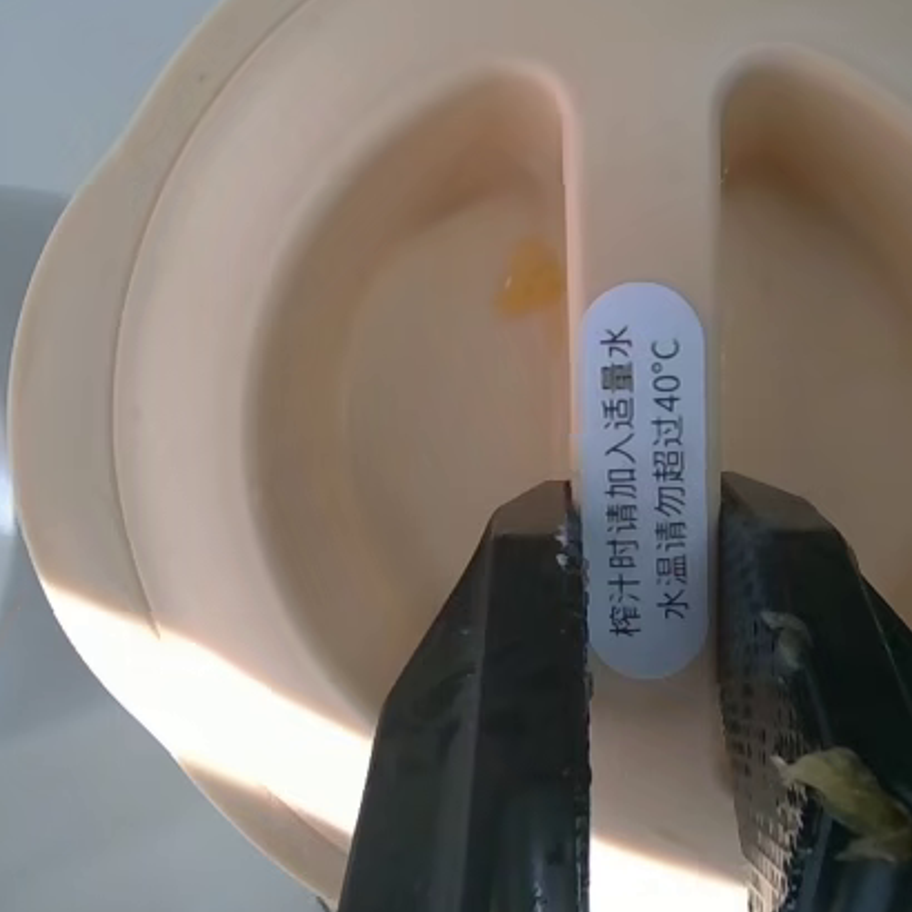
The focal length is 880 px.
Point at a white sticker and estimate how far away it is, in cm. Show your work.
Pixel: (646, 477)
Endpoints: (641, 283), (647, 677)
Span in the image = sqrt((647 - 641)**2 + (677 - 283)**2) = 394 px
Physical span ~ 4.0 cm
Distance = focal length * physical span / span in the image = 880 * 4.0 / 394 = 8.9 cm
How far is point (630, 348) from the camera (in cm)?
8.8
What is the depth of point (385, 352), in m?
0.118
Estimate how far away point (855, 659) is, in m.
0.067
